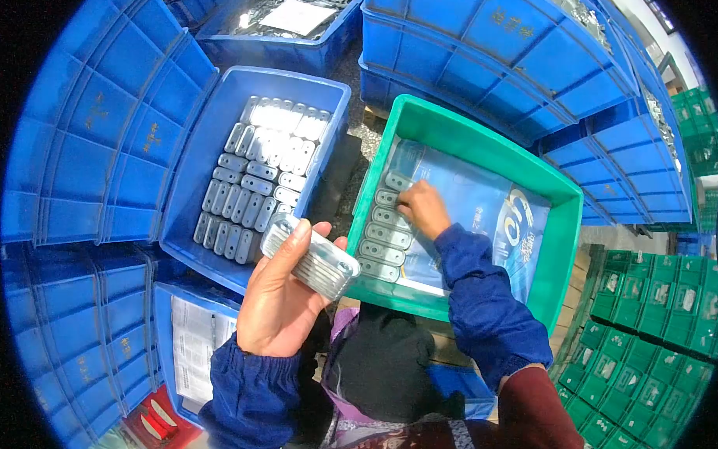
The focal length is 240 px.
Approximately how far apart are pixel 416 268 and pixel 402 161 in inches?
9.20

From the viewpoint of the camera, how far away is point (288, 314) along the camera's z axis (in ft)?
0.638

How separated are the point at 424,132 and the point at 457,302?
33.1 cm

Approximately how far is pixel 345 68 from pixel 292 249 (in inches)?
34.97

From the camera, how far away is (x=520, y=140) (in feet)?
1.713

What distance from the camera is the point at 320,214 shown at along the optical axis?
0.695 metres

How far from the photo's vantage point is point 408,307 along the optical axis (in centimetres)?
35.3

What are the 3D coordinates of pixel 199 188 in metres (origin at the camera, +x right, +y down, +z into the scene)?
(-0.473, -0.111, 0.597)

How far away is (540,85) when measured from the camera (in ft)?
1.043

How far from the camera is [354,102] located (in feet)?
2.695

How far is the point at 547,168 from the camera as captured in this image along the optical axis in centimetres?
35.7

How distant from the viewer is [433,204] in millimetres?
401

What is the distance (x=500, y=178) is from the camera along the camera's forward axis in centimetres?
48.7

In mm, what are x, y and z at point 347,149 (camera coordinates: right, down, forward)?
(-34, -215, 665)

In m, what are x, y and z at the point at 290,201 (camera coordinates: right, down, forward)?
(-0.178, -0.059, 0.606)
